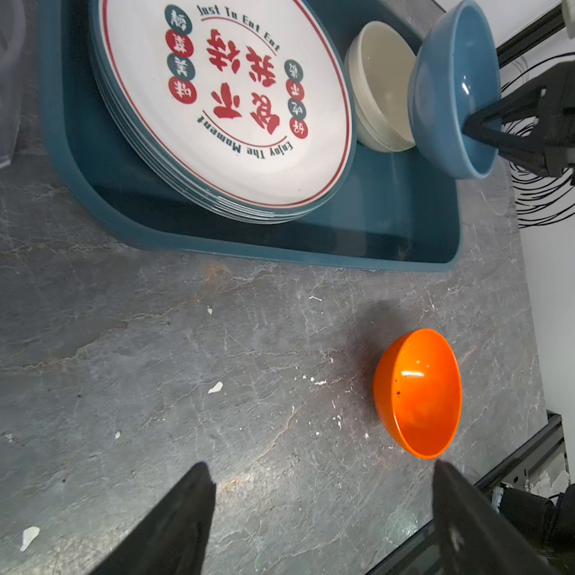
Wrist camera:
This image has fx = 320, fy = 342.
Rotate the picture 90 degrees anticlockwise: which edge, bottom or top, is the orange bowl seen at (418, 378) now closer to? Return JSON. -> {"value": "top"}
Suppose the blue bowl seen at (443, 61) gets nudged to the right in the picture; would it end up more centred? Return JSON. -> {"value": "no"}
